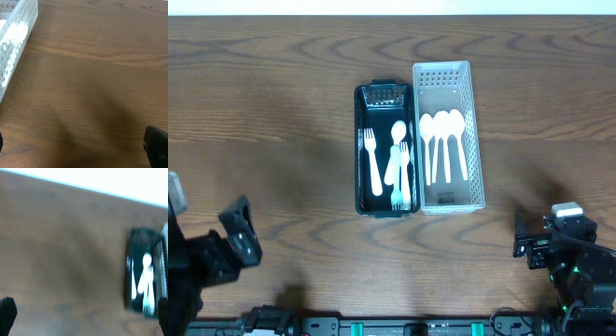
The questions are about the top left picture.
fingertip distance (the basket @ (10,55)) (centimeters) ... 18.4
